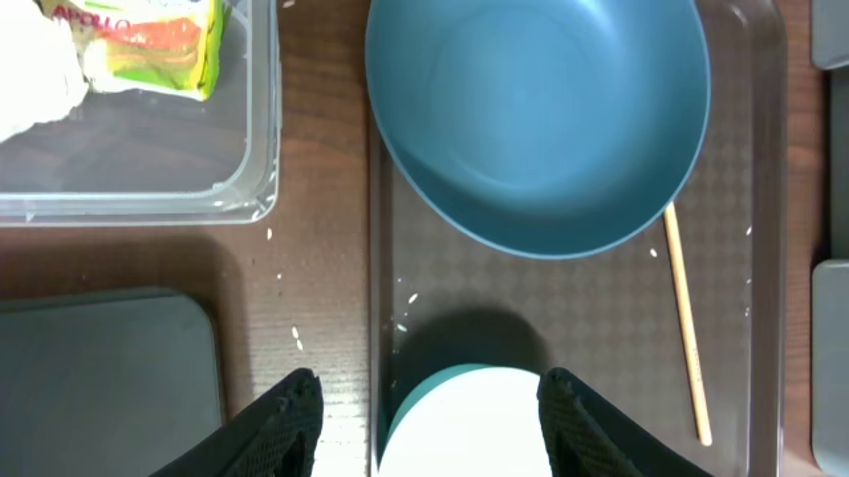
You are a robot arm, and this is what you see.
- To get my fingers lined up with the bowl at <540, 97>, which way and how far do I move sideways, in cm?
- 7.4 cm right.
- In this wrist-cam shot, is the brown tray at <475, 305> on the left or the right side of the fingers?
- Right.
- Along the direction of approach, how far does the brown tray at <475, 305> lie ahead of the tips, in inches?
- 6.1 in.
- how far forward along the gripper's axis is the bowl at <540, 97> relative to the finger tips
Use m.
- 0.220 m.
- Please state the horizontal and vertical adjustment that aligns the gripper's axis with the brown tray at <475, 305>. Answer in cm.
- 3.1 cm right / 8.5 cm down.
